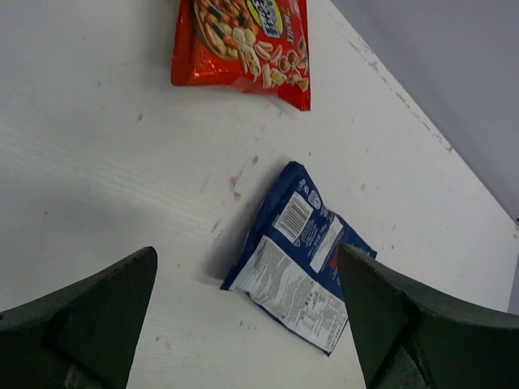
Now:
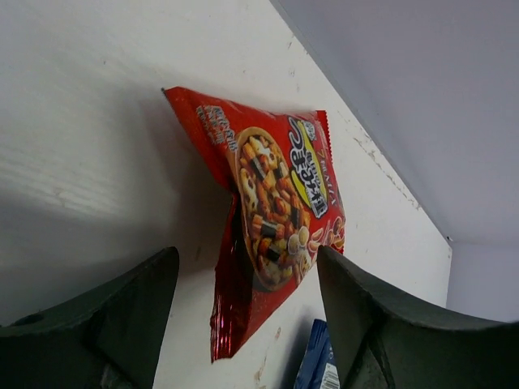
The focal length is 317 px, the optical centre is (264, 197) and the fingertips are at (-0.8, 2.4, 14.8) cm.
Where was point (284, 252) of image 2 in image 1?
[229, 36]
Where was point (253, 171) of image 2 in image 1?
out of view
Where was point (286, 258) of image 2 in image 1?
[231, 41]
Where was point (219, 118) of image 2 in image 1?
out of view
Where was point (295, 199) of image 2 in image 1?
[245, 13]
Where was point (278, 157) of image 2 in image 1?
out of view
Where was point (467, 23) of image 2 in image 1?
out of view
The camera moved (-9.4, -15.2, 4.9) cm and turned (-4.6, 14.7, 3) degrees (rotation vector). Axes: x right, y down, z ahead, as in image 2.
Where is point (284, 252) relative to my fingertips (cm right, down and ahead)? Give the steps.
In image 1: (229, 36)
Lens distortion: small
Corrected for the turn = (229, 36) rotated by (4.6, -14.7, -3) degrees = (128, -6)
Parallax in y = -6 - 252 = -258 px
Pixels from centre = -6 - 197 = -203 px
Depth = (focal length * move down - pixels from centre * move ahead) / parallax = (317 * (-15.2) - (-203) * 4.9) / (-258) = (-4818.4 - (-994.7)) / (-258) = -3823.7 / (-258) = 14.8 cm
Right of the camera = (x - centre x) * depth / focal length = (284 - 264) * 14.8 / 317 = 0.9 cm
Down from the camera = (y - centre y) * depth / focal length = (252 - 197) * 14.8 / 317 = 2.6 cm
Offset = (right, down, depth) - fingertips = (0.9, 2.6, 14.8) - (-0.8, 2.4, 14.8) = (1.7, 0.2, 0.0) cm
Between the fingers? yes
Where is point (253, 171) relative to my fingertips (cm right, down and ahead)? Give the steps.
In image 1: out of view, so can't triangulate
Estimated depth: about 13.5 cm
Right of the camera = (x - centre x) * depth / focal length = (253 - 264) * 13.5 / 317 = -0.5 cm
Down from the camera = (y - centre y) * depth / focal length = (171 - 197) * 13.5 / 317 = -1.1 cm
Offset = (right, down, depth) - fingertips = (-0.5, -1.1, 13.5) - (-0.8, 2.4, 14.8) = (0.3, -3.5, -1.3) cm
Between the fingers? no
